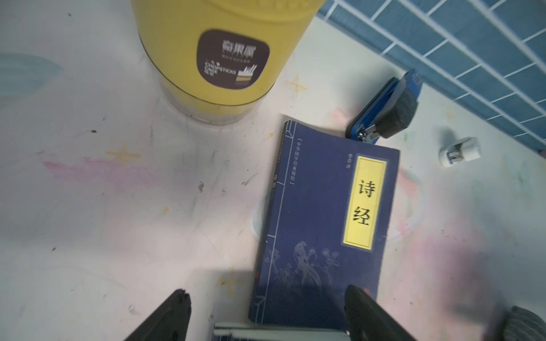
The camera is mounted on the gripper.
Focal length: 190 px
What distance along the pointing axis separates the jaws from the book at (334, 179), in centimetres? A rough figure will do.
12 centimetres
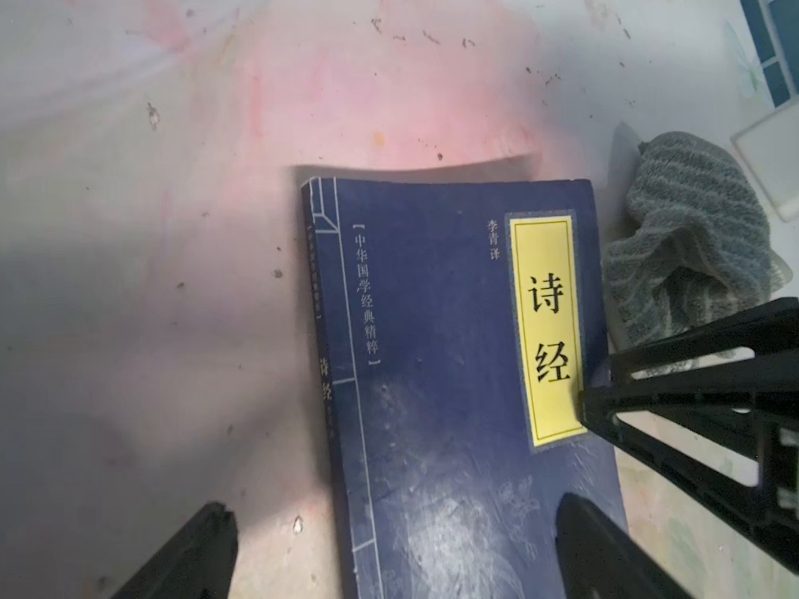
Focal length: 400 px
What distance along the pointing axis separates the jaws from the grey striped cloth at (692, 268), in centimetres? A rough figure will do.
13 centimetres
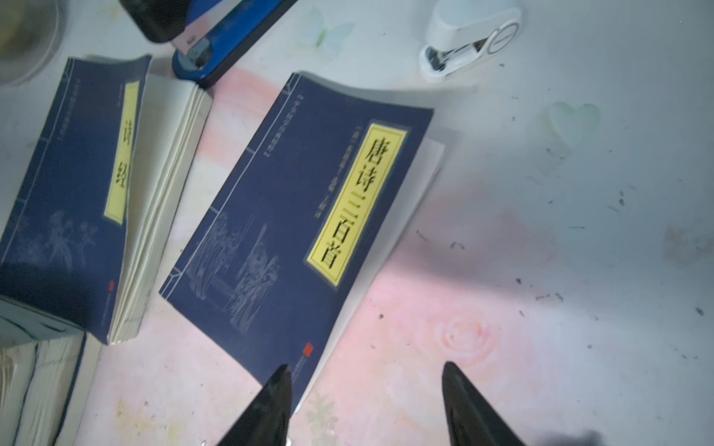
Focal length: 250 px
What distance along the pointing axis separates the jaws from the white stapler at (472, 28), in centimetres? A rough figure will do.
13 centimetres
